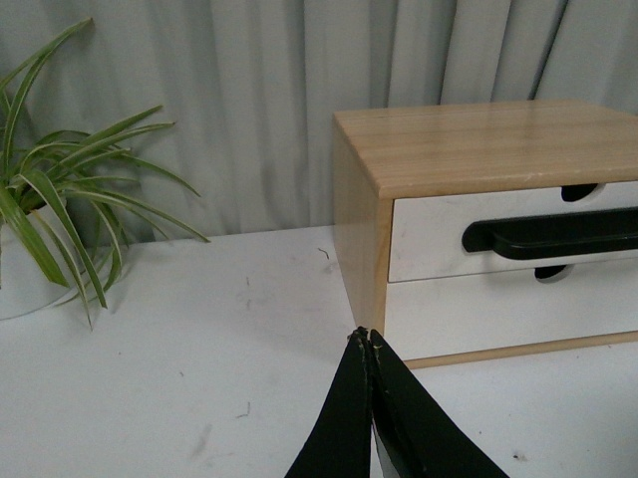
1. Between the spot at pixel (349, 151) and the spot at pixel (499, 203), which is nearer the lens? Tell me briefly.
Closer: the spot at pixel (499, 203)
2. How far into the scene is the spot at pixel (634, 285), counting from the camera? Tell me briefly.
383 millimeters from the camera.
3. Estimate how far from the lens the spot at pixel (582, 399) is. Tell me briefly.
Close to 372 millimeters.
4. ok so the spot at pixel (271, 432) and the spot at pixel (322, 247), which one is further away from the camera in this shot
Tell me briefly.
That's the spot at pixel (322, 247).
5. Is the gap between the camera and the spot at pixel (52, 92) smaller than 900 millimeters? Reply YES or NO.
YES
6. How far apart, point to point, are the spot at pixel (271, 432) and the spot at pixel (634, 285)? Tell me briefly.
373 millimeters or so.
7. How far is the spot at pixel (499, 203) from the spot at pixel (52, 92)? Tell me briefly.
Roughly 553 millimeters in a straight line.
